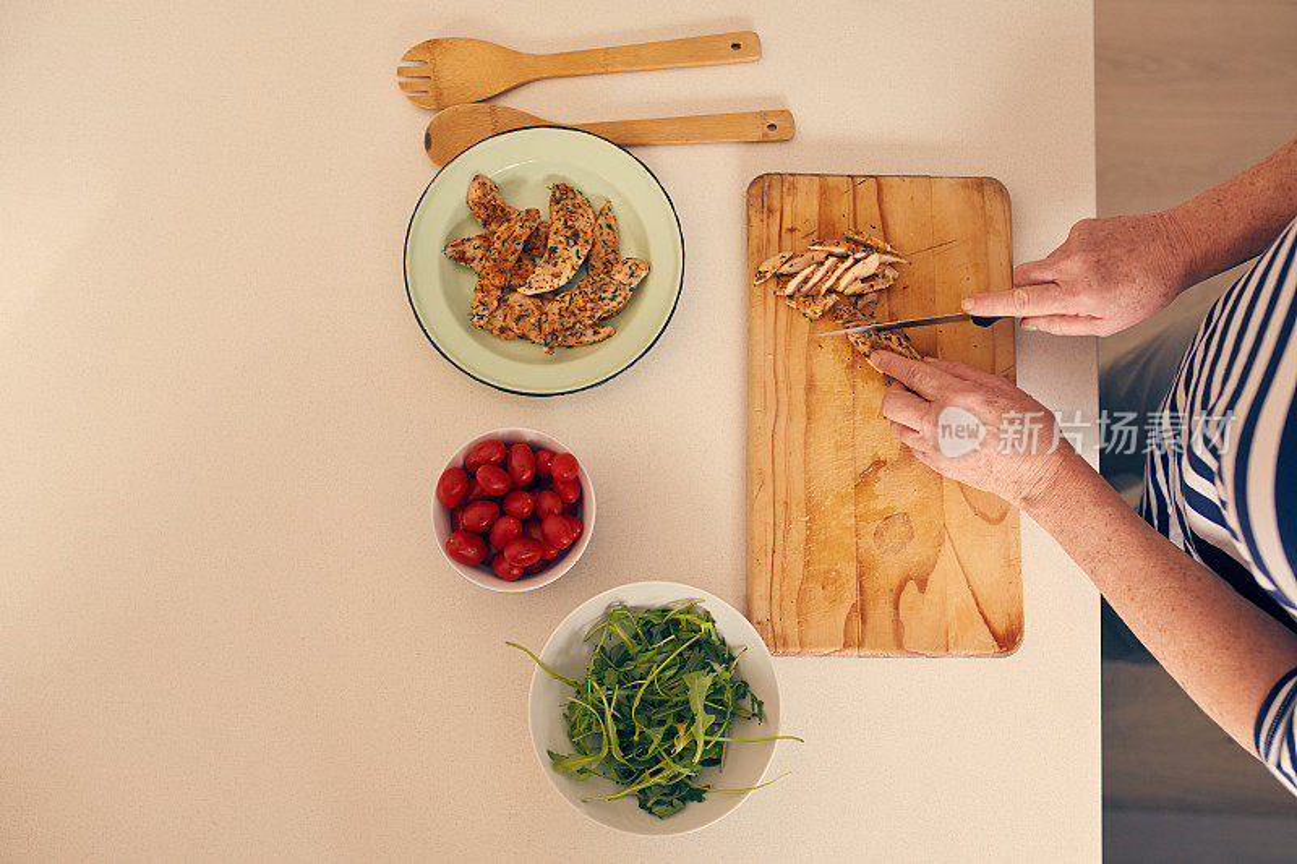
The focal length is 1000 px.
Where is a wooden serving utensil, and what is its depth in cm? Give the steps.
Position in the image: (618, 132)
Endpoints: (423, 135), (793, 125)
Span in pixels = √((793 - 423)² + (135 - 125)²) = 370 px
True span ≈ 31.5 cm
Distance = focal length · true span / span in pixels = 1000 · 31.5 / 370 = 85.1 cm
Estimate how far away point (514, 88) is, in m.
0.874
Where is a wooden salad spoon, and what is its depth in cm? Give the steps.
Position in the image: (516, 67)
Endpoints: (399, 76), (759, 47)
Span in pixels = √((759 - 399)² + (76 - 47)²) = 361 px
True span ≈ 31.1 cm
Distance = focal length · true span / span in pixels = 1000 · 31.1 / 361 = 86.1 cm
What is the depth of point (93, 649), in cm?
81.8
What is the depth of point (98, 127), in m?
0.878
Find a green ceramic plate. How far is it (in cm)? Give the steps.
Position in the image: (532, 188)
Endpoints: (415, 315), (668, 198)
Span in pixels = √((668 - 415)² + (315 - 198)²) = 279 px
True span ≈ 22.7 cm
Distance = focal length · true span / span in pixels = 1000 · 22.7 / 279 = 81.4 cm
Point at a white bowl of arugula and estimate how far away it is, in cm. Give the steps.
Position in the image: (654, 709)
Endpoints: (586, 602), (722, 816)
Span in pixels = √((722 - 586)² + (816 - 602)²) = 254 px
True span ≈ 18.3 cm
Distance = focal length · true span / span in pixels = 1000 · 18.3 / 254 = 72.0 cm
